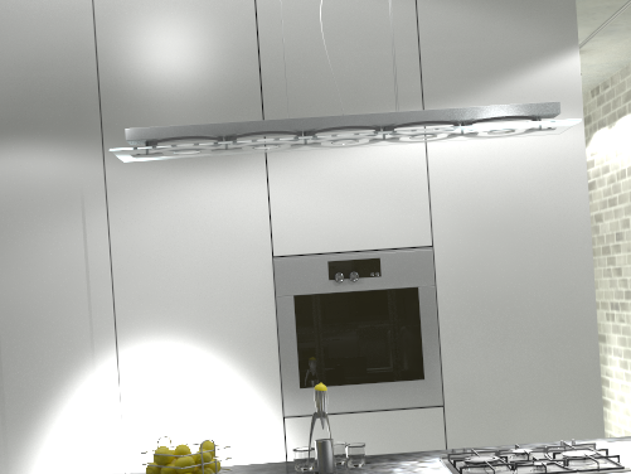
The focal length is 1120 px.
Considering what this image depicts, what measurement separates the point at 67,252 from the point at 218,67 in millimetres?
1034

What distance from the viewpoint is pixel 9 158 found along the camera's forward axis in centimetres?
487

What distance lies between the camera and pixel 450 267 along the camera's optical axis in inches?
192

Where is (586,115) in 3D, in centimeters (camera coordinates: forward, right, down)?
(900, 218, -97)

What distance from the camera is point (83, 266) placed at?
4845 millimetres

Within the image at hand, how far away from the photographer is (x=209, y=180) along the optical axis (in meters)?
4.87

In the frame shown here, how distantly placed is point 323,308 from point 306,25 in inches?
48.4

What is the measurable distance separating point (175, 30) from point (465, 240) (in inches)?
61.1

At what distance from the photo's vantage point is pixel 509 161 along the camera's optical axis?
490cm

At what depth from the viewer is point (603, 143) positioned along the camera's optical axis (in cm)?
854

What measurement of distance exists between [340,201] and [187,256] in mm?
709

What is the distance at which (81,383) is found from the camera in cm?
482

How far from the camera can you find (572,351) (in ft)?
15.9

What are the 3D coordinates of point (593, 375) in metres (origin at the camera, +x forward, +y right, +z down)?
(4.86, 1.22, 0.61)

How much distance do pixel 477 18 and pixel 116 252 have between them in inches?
73.9

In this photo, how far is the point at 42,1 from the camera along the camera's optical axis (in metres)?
4.90

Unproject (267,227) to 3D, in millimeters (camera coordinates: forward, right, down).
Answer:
(4866, -207, -40)

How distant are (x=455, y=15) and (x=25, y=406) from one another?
2.52 meters
